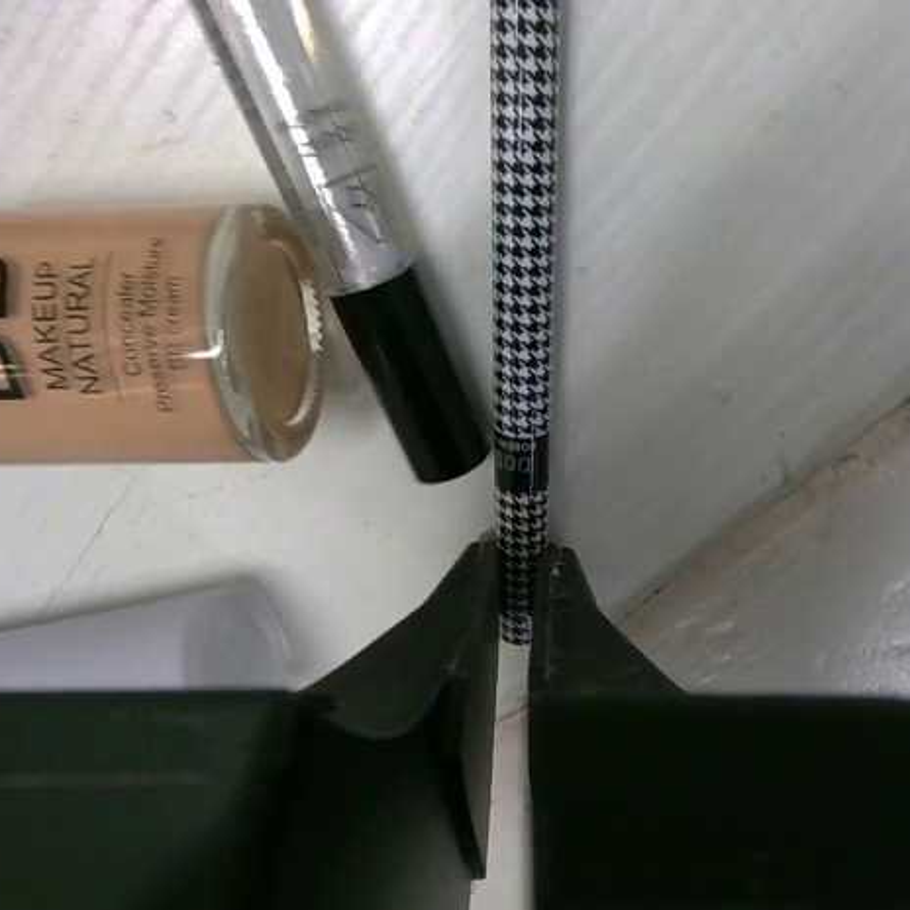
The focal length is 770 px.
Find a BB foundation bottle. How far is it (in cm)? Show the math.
Position in the image: (108, 334)
Endpoints: (127, 211), (130, 460)
Apparent size = √((130 - 127)² + (460 - 211)²) = 249 px
True size ≈ 3.3 cm
Distance from the camera = focal length × true size / apparent size = 770 × 3.3 / 249 = 10.2 cm
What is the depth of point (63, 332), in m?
0.10
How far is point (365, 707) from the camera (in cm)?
7.2
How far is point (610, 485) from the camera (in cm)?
14.1
